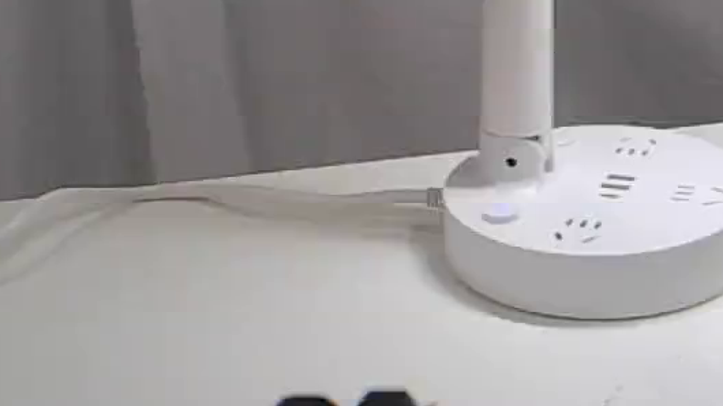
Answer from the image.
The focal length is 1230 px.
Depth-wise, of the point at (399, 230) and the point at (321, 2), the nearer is the point at (399, 230).
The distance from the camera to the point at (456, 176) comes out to 60.2 cm.
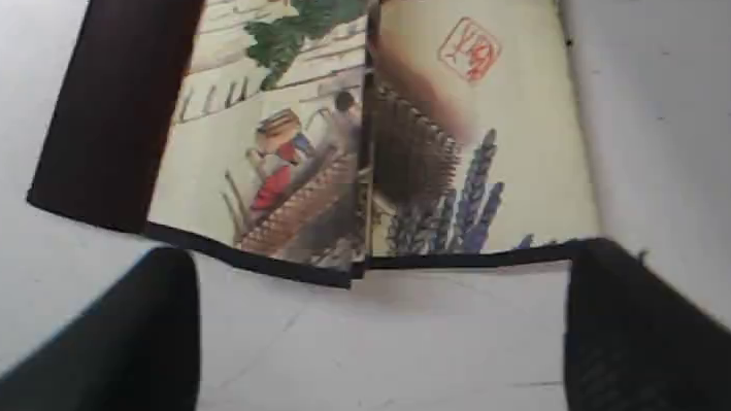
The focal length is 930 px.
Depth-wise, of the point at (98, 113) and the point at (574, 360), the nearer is the point at (574, 360).
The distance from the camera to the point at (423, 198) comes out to 25.4 cm.
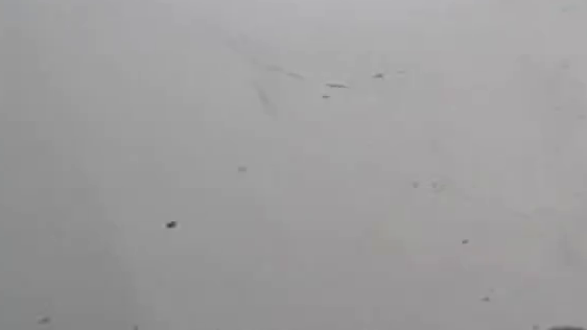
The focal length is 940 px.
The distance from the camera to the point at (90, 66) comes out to 24.2 cm.
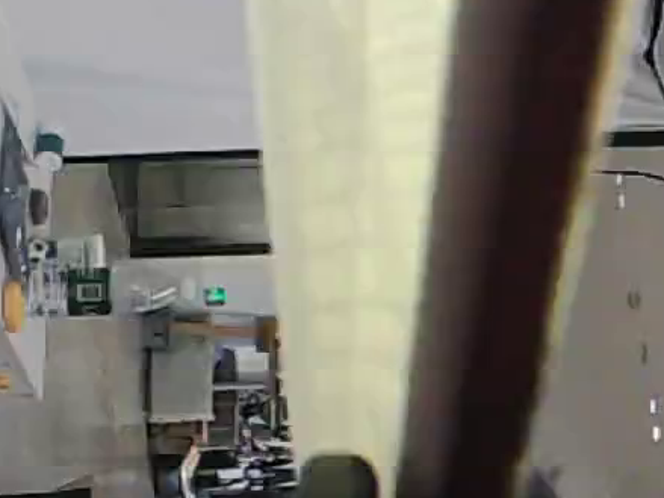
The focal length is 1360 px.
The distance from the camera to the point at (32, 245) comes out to 174.2 cm.
